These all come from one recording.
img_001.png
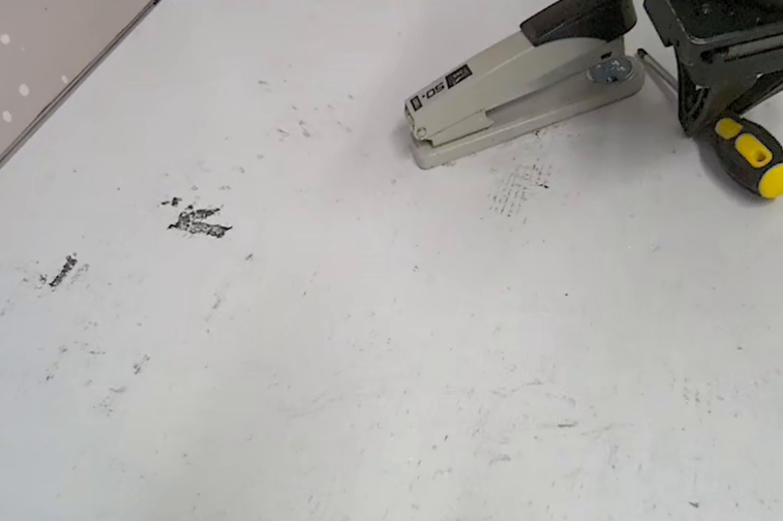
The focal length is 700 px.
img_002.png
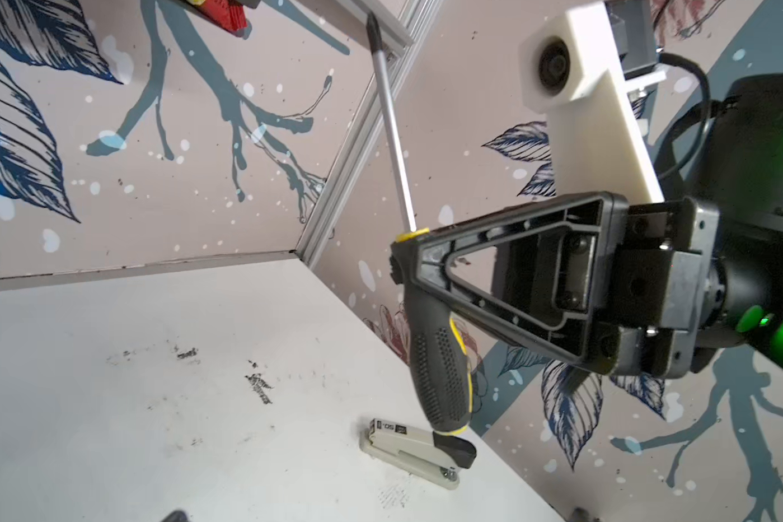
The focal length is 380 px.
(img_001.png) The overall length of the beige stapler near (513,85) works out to 141 millimetres.
